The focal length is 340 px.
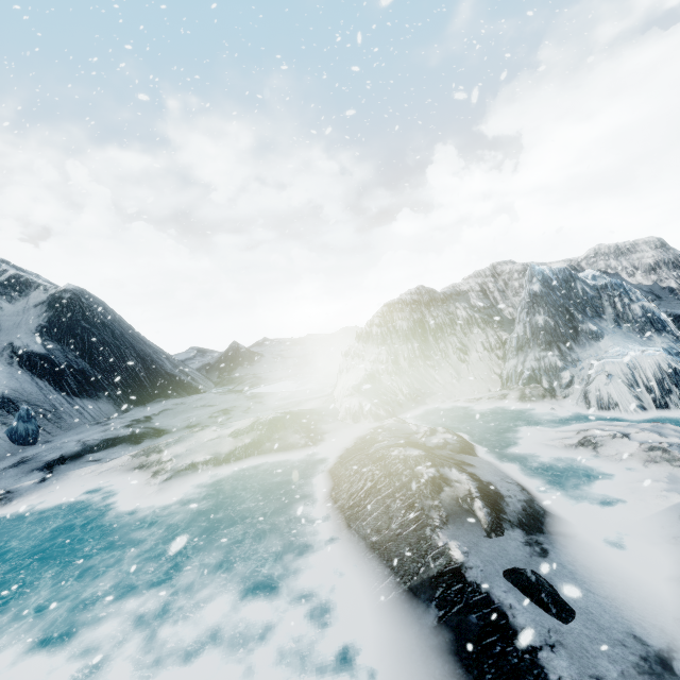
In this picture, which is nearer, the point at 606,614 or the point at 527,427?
the point at 606,614

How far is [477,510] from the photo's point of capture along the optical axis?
583 cm

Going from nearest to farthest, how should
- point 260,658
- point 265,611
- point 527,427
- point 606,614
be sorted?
point 606,614 → point 260,658 → point 265,611 → point 527,427

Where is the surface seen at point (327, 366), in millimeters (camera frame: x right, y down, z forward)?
(-1089, 2320, 30297)

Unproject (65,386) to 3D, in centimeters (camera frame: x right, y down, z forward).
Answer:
(-1785, 300, 2209)

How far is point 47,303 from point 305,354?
24.5 meters

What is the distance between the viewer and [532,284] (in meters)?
16.7

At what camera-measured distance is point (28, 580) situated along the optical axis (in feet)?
23.5

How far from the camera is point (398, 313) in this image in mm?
17969

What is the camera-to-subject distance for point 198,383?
3091 cm

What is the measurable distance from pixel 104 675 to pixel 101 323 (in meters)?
28.3

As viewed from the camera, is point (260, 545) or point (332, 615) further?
point (260, 545)

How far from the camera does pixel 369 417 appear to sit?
514 inches

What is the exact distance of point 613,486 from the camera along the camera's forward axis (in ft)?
21.6

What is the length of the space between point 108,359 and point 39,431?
8.04m

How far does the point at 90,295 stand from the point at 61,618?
29.9 m

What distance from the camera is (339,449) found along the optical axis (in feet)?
35.3

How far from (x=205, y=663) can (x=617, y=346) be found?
15.3m

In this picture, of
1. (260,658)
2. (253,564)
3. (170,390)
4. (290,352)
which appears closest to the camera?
(260,658)

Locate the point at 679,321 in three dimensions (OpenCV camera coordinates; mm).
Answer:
(14048, -769, 14070)

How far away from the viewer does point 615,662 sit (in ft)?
11.0

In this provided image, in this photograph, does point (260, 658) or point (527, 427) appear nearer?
point (260, 658)

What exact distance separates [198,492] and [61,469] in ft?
25.5
